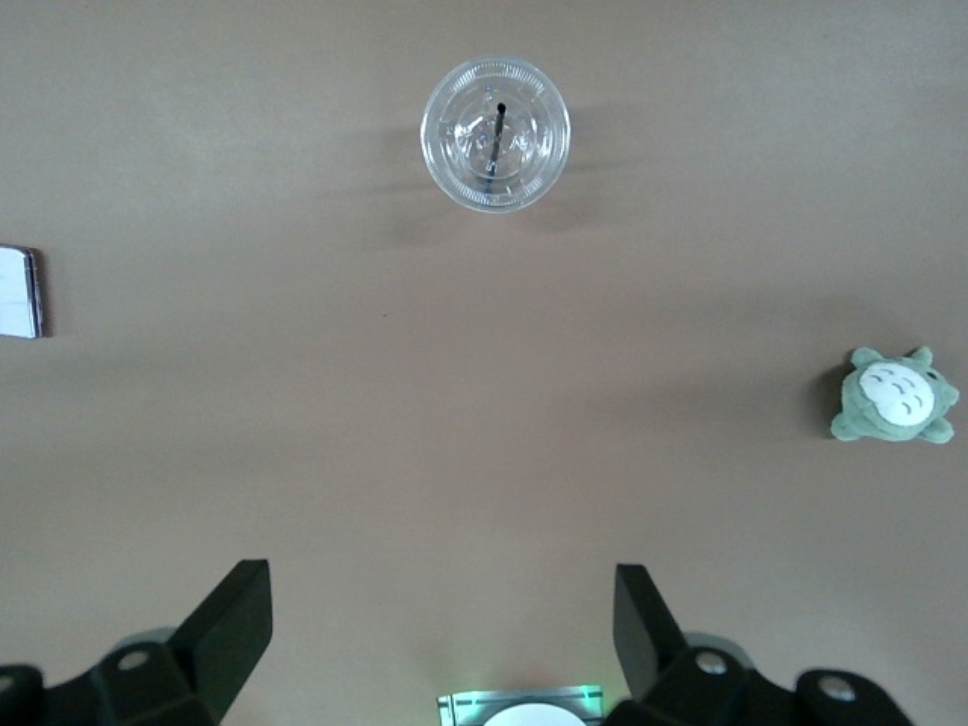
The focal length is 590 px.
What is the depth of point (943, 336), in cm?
56.7
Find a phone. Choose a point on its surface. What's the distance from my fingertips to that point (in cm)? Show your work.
Where the fingertips would meet: at (449, 578), depth ≈ 16.4 cm
Phone: at (21, 313), depth ≈ 55.1 cm
Forward = object depth − fingertip depth = 55.1 − 16.4 = 38.7 cm
Right of the fingertips ≈ -43.2 cm
Down from the fingertips ≈ -10.9 cm
Straight-line distance = √(forward² + right² + down²) = √(38.7² + (-43.2)² + (-10.9)²) = 59.0 cm
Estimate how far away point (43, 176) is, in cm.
53.0
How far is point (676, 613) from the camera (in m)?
0.661
